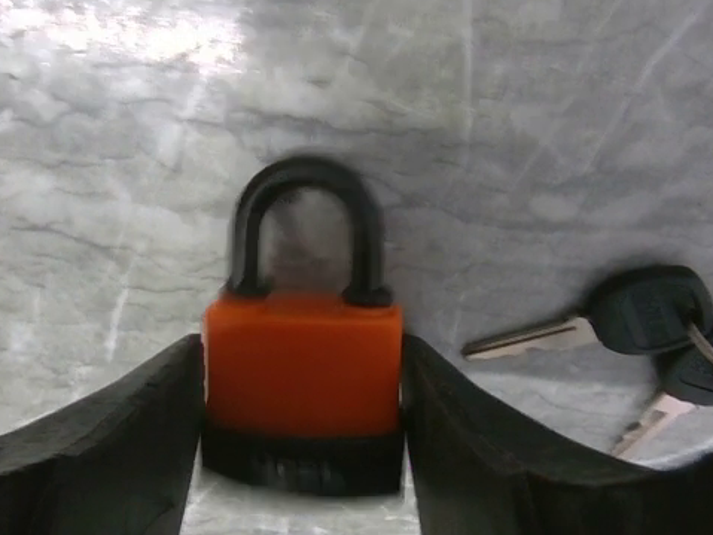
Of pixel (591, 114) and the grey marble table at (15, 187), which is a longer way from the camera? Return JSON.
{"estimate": "grey marble table at (15, 187)"}
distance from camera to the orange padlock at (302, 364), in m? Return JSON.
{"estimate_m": 0.122}
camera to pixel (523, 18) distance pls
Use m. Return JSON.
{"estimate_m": 0.102}
